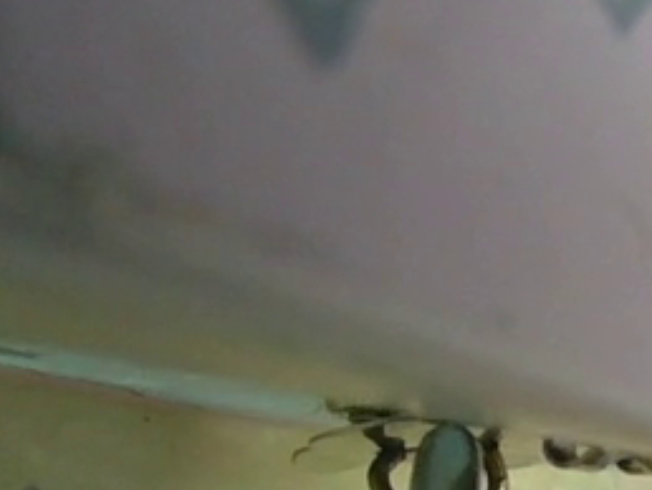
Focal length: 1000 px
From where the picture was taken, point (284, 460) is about 4.8 inches away.
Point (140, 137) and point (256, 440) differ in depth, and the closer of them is point (140, 137).
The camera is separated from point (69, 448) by 4.0 inches.
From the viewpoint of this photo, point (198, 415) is 4.5 inches away.
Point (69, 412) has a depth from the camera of 4.0 inches.
